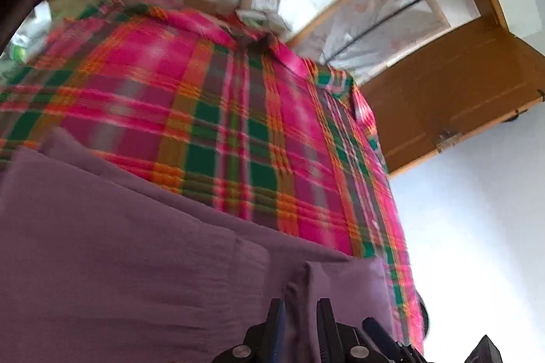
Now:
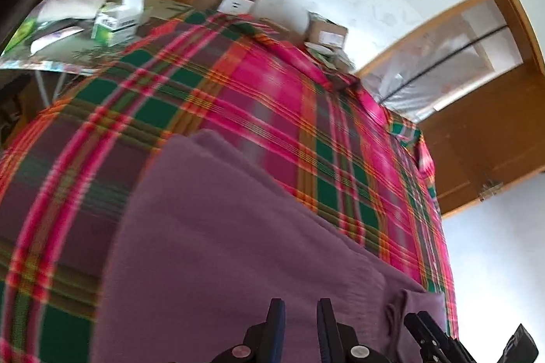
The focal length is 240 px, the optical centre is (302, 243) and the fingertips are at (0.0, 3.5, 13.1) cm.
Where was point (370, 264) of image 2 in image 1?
[239, 238]
